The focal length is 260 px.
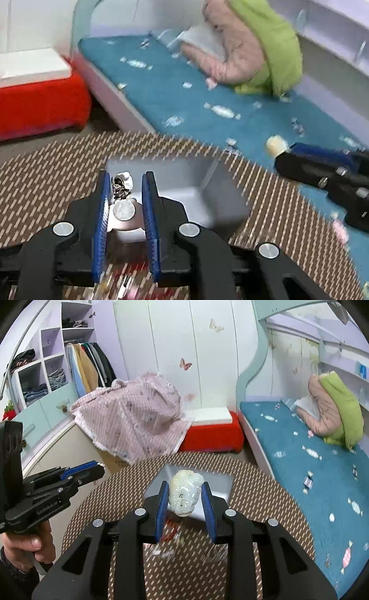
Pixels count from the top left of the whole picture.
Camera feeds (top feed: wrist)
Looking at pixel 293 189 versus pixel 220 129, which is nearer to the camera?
pixel 293 189

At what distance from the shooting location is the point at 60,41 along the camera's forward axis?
127.4 centimetres

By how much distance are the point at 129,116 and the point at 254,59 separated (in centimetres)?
70.1

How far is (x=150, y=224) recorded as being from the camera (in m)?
0.084

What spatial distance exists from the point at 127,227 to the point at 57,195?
0.694 feet

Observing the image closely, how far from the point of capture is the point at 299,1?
139.9cm

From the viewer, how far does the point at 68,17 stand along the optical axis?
47.71 inches

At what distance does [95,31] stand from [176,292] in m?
1.494

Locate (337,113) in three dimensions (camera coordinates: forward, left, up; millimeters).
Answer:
(1506, -1020, 190)

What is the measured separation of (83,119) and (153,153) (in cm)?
107.4

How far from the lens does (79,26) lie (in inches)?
49.87

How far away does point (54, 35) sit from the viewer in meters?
1.225

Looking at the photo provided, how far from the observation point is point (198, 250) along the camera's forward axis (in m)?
0.071

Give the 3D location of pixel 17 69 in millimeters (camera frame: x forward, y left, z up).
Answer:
(1002, 774, 367)

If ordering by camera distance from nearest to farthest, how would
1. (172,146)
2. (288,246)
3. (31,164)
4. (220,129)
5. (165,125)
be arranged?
(31,164)
(288,246)
(172,146)
(165,125)
(220,129)

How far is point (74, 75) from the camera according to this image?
1168 millimetres

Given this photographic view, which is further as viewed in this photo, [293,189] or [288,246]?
[293,189]
